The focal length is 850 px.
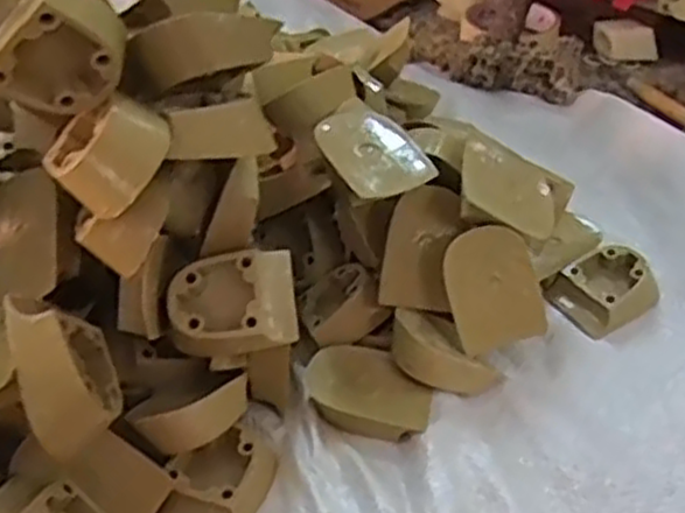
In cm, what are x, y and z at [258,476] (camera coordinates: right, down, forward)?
(-3.5, 9.1, 35.3)

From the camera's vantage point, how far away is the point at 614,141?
0.558 meters

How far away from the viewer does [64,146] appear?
302 millimetres

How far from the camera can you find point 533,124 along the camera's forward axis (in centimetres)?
60.2

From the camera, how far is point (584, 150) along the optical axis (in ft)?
1.849

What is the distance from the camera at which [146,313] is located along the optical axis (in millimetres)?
333

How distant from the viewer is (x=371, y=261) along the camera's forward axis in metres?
0.411

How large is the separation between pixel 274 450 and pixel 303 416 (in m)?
0.020

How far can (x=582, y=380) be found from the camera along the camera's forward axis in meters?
0.407

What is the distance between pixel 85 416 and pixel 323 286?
0.541 ft

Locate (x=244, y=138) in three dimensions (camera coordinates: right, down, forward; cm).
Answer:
(-3.6, -4.4, 31.2)

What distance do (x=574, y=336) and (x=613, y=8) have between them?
0.366m

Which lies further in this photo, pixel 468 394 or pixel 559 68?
pixel 559 68

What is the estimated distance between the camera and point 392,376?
39.0 centimetres

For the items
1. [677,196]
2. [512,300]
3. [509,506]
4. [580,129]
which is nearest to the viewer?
[509,506]

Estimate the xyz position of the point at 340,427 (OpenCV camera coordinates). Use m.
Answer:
(-0.001, 0.078, 0.385)

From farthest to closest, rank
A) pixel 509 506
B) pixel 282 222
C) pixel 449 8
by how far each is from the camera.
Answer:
pixel 449 8, pixel 282 222, pixel 509 506

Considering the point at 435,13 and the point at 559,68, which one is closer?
the point at 559,68

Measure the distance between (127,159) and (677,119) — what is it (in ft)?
1.502

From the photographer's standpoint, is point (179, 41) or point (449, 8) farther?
point (449, 8)

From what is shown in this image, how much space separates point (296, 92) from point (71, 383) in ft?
0.630

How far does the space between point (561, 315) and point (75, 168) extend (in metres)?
0.266

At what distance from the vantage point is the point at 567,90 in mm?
625
